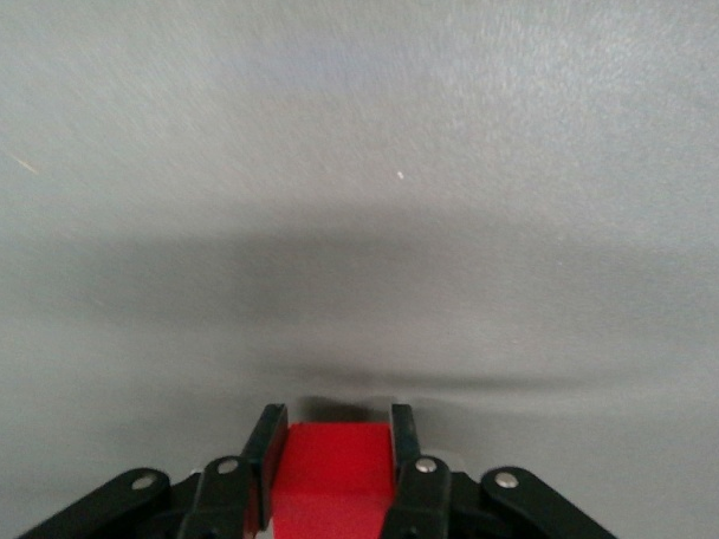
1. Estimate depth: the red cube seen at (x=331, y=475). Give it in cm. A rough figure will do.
13 cm
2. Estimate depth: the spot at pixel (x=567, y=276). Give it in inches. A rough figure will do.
6 in
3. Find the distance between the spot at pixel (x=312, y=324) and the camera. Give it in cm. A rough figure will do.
16 cm
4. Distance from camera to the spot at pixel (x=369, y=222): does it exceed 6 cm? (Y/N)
Y
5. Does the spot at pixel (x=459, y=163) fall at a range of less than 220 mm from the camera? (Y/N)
Y
